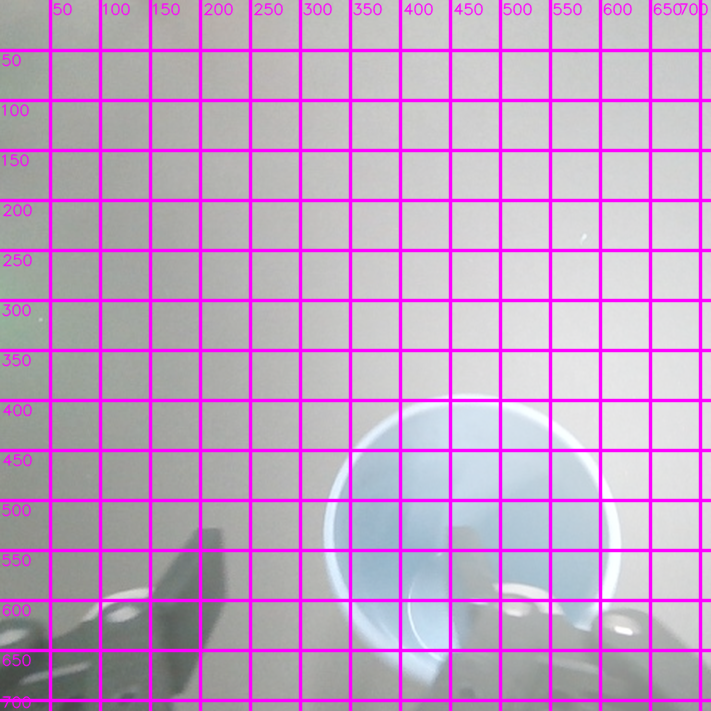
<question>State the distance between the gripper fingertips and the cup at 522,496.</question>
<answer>About 6.2 cm straight-line.</answer>
